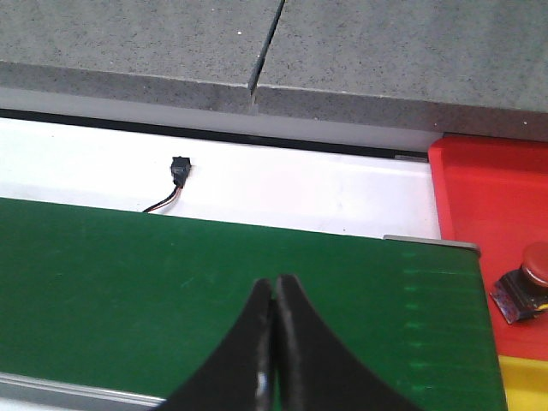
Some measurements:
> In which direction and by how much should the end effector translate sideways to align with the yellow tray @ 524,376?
Roughly 19.5 cm right.
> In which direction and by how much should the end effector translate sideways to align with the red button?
Roughly 20.8 cm right.
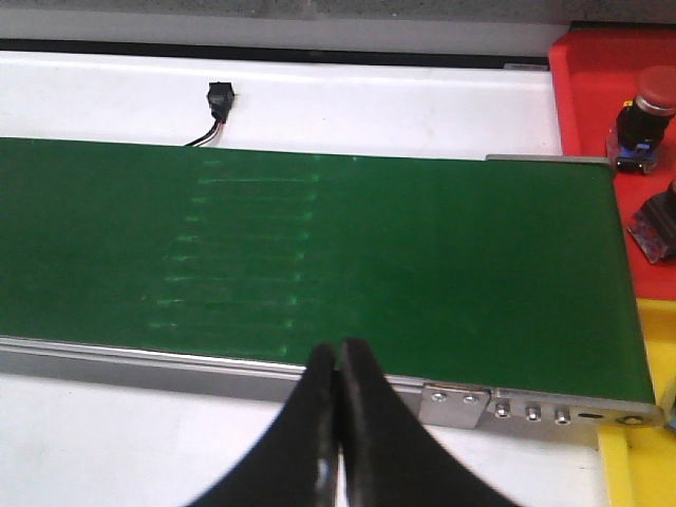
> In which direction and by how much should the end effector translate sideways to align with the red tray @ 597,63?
Roughly 22.3 cm right.
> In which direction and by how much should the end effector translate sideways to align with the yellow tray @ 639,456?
Roughly 17.0 cm right.
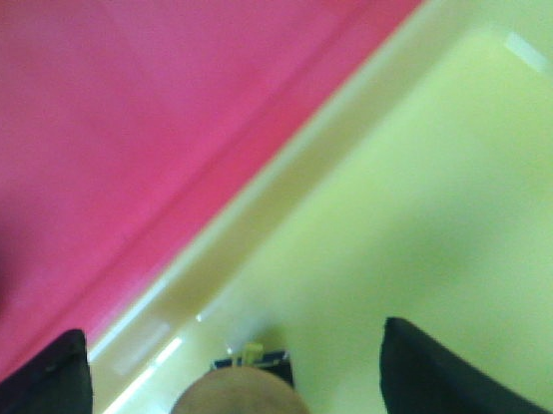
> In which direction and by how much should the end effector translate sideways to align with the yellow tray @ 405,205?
Roughly 6.8 cm right.
